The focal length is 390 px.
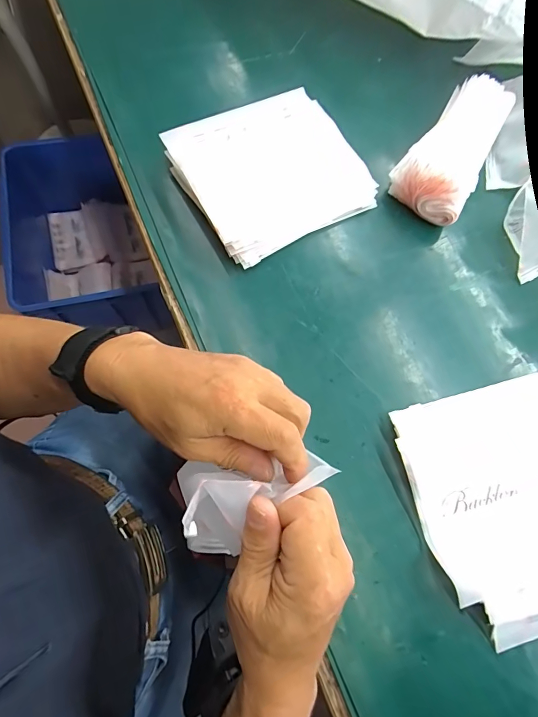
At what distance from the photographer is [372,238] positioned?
457 millimetres

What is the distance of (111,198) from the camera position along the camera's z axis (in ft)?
3.927

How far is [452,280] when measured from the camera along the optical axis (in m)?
0.442

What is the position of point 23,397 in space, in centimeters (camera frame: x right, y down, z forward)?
(-19.4, 3.1, 30.7)

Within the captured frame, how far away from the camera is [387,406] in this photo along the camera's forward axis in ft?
1.295

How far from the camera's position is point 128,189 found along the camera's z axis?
44.2 centimetres

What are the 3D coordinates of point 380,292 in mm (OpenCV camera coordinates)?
(124, -73, 429)

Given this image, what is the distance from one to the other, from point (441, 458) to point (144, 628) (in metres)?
0.331

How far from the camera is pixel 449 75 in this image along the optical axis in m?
0.559

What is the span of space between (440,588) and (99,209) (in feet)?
4.220

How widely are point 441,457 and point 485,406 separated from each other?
0.239 ft

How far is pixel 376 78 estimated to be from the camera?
0.561 meters

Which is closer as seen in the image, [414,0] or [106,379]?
[106,379]

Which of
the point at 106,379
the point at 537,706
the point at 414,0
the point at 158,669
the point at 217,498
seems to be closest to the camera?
the point at 217,498

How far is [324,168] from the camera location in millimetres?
463

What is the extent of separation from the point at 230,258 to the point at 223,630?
1.120 ft

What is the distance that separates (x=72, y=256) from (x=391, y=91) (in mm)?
999

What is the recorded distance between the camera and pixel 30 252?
1.158 meters

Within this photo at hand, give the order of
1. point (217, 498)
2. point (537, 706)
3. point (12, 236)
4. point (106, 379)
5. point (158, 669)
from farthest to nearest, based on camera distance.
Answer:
point (12, 236), point (158, 669), point (537, 706), point (106, 379), point (217, 498)

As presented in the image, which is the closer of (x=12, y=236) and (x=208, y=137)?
(x=208, y=137)

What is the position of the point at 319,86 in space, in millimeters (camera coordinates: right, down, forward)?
(73, -392, 559)

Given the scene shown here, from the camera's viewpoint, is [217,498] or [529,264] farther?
[529,264]

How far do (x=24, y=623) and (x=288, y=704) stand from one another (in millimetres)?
157
